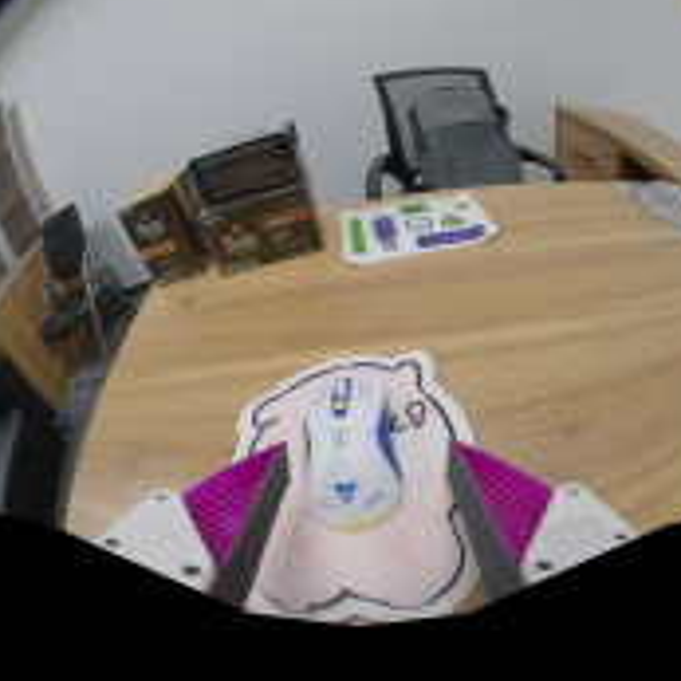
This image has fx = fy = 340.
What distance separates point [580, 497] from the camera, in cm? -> 8.3 centimetres
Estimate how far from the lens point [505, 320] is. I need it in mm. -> 308 millimetres
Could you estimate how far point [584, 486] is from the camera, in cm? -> 18.7 centimetres
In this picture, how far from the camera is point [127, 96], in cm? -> 109.3 centimetres
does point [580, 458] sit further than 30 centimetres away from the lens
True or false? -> false
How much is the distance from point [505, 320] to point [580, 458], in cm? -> 15.5 centimetres
